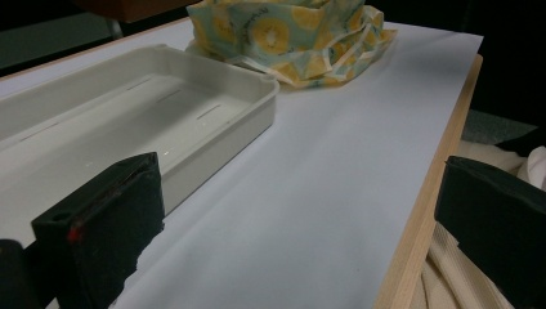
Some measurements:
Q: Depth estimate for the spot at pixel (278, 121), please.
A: Approximately 287 millimetres
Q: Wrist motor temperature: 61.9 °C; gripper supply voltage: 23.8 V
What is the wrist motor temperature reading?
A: 61.9 °C
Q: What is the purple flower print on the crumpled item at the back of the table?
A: The print isn't purple flowers; it shows yellow, lemon-like fruit slices.
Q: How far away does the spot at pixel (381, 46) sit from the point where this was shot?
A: Approximately 416 millimetres
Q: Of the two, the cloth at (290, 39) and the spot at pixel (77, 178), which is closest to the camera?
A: The spot at pixel (77, 178)
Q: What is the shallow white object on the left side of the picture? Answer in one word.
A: Tray
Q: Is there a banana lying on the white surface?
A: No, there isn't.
